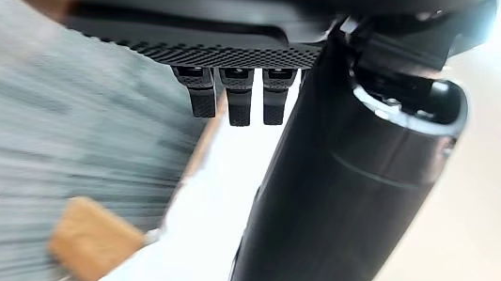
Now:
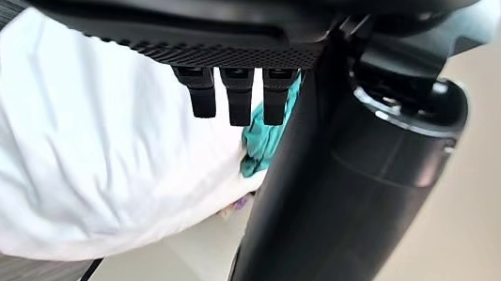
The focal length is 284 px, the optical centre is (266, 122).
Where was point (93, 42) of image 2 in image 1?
[228, 191]
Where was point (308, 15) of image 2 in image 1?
on the gripper
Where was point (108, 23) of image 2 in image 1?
on the gripper
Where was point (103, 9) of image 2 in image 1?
on the gripper
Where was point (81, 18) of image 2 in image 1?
on the gripper
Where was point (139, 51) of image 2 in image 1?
on the gripper
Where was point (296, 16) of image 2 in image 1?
on the gripper
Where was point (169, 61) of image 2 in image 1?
on the gripper
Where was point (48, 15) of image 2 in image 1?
on the gripper
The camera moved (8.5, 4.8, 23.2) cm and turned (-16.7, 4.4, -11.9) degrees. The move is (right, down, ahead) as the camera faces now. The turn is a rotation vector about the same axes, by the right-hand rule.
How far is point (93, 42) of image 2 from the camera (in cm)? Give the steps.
In image 1: (228, 191)
Lens distortion: small
Without the rotation = (228, 191) rotated by (16.7, -4.4, 11.9) degrees = (202, 96)
Disparity in x = 202 - 93 = 109 px
Pixels from centre = 202 - 266 = -64 px
Depth = (focal length · move right - pixels from centre · move ahead) / disparity = (284 · 8.5 - (-64) · 23.2) / 109 = (2414 - (-1484.8)) / 109 = 3898.8 / 109 = 35.8 cm
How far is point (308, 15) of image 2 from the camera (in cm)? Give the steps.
In image 1: it moves with the camera, so can't triangulate
Depth ≈ 5.7 cm
